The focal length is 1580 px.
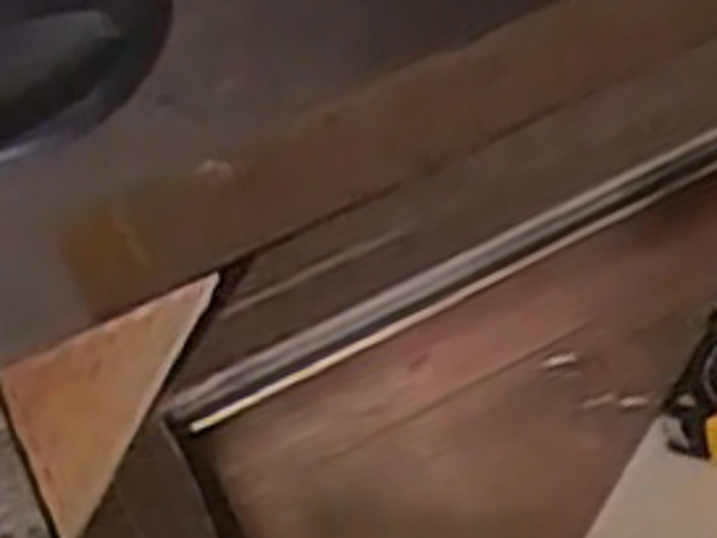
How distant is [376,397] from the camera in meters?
0.748

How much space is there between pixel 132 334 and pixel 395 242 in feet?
0.415

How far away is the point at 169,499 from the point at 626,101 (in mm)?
297

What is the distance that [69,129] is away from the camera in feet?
6.982

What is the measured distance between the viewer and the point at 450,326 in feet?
2.485

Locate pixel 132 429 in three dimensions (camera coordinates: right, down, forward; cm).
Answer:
(-9.9, 7.1, 72.8)

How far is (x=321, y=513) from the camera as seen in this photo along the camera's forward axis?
71.2 centimetres

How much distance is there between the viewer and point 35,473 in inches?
28.40

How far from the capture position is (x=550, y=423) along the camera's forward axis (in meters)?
0.730

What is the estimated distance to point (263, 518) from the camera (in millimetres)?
717

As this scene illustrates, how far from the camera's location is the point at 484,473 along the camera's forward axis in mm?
720

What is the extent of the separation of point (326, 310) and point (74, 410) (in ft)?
0.393

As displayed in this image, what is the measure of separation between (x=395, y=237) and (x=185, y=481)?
14.7cm

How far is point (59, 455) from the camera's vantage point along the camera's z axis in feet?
2.381

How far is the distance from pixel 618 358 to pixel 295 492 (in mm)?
165

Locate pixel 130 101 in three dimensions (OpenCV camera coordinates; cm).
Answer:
(-28.6, -21.4, 208.8)

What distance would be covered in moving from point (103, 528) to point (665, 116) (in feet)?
1.070

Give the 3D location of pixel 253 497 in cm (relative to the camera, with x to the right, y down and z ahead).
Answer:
(-4.6, 10.3, 72.8)
